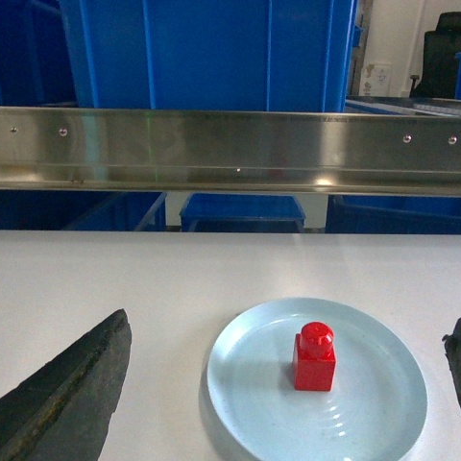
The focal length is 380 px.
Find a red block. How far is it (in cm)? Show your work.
Position in the image: (314, 357)
Endpoints: (314, 322), (314, 390)
Span in pixels = 390 - 322 = 68 px
Physical span: about 5.9 cm
Depth = focal length * physical span / span in pixels = 380 * 5.9 / 68 = 33.0 cm
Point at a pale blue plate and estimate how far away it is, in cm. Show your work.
Position in the image: (248, 384)
Endpoints: (206, 379), (424, 379)
Span in pixels = 424 - 206 = 218 px
Physical span: about 18.2 cm
Depth = focal length * physical span / span in pixels = 380 * 18.2 / 218 = 31.7 cm
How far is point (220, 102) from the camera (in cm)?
44.1
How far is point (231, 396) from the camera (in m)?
0.317
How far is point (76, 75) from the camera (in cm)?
43.0
